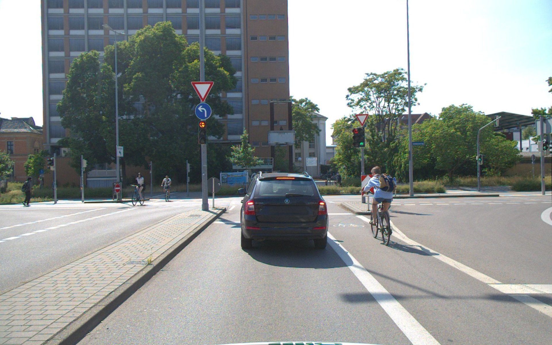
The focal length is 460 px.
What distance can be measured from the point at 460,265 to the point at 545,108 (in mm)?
52848

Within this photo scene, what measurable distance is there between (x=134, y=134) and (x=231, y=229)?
43.7m

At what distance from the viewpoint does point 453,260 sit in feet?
26.9

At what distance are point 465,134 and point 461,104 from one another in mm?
5997

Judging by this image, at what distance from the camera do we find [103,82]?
175ft

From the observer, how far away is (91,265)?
692 cm

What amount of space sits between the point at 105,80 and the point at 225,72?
1458 centimetres

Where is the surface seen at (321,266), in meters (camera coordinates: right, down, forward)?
(0.68, 1.54, 7.70)

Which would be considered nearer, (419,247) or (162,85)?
(419,247)

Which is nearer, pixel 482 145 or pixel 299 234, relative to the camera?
pixel 299 234

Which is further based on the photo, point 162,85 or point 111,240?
point 162,85

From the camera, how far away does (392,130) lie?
246ft

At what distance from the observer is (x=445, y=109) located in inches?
1955

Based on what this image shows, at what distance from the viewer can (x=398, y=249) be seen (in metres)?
9.14

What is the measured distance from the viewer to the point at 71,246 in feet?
32.3

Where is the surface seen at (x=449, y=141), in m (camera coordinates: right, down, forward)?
(16.49, -2.65, 45.35)

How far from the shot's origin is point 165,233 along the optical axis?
1056 centimetres

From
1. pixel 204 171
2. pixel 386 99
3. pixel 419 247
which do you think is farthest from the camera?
pixel 386 99

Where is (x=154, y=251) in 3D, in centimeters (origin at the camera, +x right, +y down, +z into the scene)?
(-220, 137, 811)

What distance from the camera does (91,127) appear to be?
5307 centimetres

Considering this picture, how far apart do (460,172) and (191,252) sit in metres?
53.3

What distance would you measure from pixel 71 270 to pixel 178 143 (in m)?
49.6

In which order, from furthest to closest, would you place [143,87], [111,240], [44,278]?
[143,87] → [111,240] → [44,278]
